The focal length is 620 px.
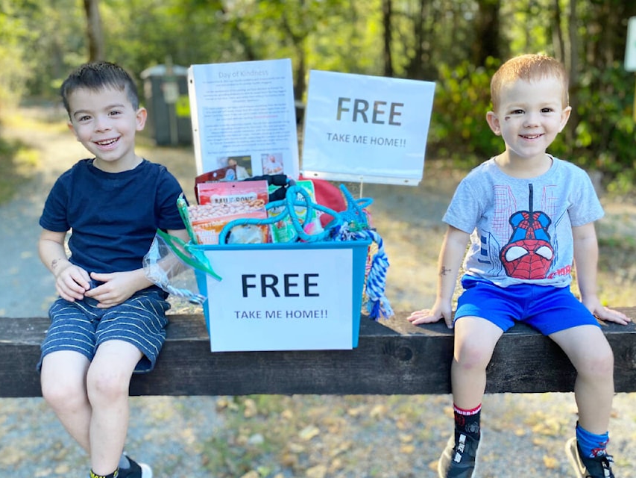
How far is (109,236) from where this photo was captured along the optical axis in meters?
1.86

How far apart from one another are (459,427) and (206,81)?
3.83ft

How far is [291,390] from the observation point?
1.67 m

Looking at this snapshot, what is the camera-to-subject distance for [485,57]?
407 inches

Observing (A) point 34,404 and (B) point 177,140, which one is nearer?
(A) point 34,404

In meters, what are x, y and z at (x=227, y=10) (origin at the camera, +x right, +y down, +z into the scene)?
(-1.54, -3.91, 10.59)

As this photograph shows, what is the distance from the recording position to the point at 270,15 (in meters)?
8.56

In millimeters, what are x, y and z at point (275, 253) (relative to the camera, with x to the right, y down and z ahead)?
(-99, 34, 1443)

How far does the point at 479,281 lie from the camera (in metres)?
1.81

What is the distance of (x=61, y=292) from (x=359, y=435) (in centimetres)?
166

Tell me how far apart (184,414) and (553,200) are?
2158 mm

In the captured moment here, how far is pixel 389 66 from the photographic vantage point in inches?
433

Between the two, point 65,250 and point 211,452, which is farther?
point 211,452

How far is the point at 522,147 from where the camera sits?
1709 millimetres

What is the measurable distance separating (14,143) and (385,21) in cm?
829

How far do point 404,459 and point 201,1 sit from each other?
7.89 m

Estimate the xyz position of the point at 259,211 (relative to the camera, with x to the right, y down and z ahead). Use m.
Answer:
(-0.15, -0.07, 1.55)

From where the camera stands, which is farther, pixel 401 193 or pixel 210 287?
pixel 401 193

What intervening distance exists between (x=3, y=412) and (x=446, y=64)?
1032 cm

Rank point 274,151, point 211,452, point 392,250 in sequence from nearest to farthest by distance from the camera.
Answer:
1. point 274,151
2. point 211,452
3. point 392,250

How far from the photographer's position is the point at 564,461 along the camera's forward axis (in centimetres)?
266

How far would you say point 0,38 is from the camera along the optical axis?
43.2ft

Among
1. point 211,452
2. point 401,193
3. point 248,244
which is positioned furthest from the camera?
point 401,193
